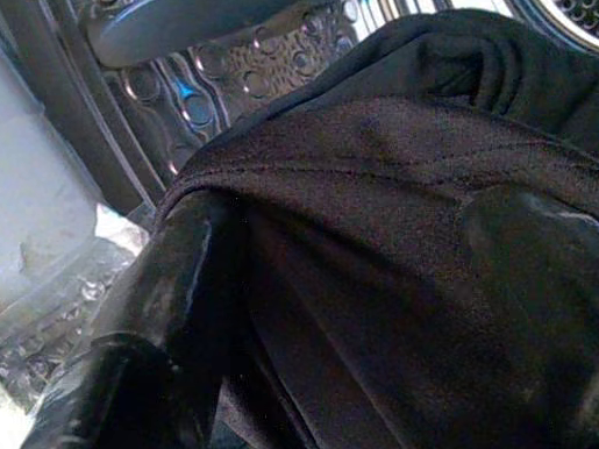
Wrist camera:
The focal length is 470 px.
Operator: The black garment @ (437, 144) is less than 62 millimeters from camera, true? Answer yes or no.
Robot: no
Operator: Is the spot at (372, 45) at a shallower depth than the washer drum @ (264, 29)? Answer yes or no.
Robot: yes
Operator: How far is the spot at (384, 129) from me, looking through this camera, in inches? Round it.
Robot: ~4 inches
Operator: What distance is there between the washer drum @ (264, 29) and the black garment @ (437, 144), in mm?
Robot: ~297 millimeters
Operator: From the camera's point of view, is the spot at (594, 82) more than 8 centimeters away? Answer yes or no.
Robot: yes
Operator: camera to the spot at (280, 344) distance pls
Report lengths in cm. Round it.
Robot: ~10 centimeters
